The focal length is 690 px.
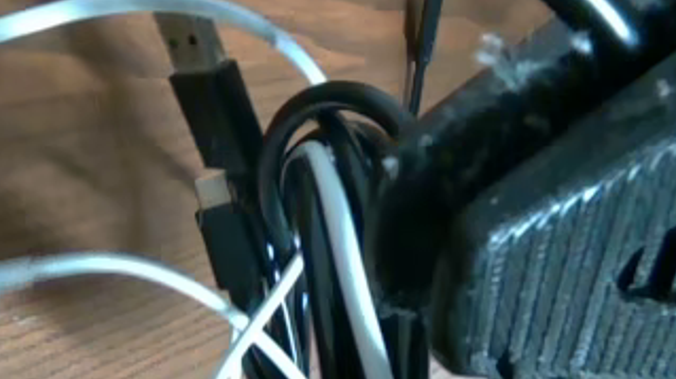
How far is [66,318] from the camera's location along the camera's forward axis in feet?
0.563

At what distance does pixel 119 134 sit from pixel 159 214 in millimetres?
26

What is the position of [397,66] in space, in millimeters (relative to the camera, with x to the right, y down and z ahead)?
(25, -53, 307)

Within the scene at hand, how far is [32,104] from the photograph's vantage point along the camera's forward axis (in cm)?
17.1

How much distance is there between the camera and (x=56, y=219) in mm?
173

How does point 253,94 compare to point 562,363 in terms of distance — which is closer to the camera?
point 562,363

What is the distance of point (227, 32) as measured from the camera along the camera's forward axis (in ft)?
0.749

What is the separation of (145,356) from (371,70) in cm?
15.5

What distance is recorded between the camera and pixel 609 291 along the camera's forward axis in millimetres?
57

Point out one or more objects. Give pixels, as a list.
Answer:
- black cable [219,104]

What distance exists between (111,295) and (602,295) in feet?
0.500

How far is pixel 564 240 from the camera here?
0.052 metres

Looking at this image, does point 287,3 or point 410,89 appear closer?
point 287,3

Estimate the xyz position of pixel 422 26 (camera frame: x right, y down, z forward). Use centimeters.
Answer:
(3.8, -7.3, 32.1)

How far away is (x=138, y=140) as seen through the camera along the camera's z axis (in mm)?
196

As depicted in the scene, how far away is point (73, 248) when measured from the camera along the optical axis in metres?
0.176

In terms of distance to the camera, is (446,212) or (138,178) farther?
(138,178)

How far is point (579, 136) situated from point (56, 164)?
0.151m
